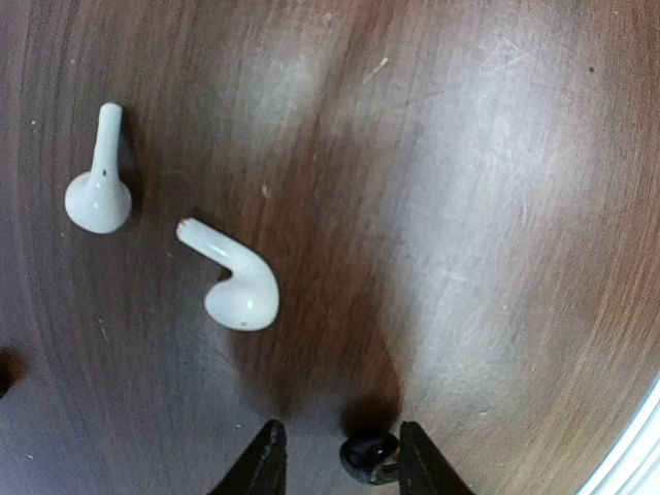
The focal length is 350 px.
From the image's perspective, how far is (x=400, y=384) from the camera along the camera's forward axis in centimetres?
9.6

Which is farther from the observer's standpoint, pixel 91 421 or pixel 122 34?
pixel 91 421

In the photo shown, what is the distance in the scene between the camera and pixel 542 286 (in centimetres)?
8.7

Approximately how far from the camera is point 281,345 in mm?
92

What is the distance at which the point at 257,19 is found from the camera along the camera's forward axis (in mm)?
67

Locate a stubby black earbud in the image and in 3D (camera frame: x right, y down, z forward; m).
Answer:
(370, 456), at (0.009, 0.059, 0.091)

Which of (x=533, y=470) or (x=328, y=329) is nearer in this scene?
(x=328, y=329)

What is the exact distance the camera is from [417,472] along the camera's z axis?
0.07 m

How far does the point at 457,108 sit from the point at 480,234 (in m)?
0.03

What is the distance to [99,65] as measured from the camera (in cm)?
6.8

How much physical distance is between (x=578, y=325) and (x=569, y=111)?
0.213 ft

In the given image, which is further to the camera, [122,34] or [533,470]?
[533,470]

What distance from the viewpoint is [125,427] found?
103 mm

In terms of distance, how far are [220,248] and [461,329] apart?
0.219ft

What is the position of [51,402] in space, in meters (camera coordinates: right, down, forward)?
(-0.119, 0.060, 0.101)

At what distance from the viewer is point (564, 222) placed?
0.08m

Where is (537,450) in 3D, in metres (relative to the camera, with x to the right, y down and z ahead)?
(0.079, 0.076, 0.109)

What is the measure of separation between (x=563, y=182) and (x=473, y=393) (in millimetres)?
68
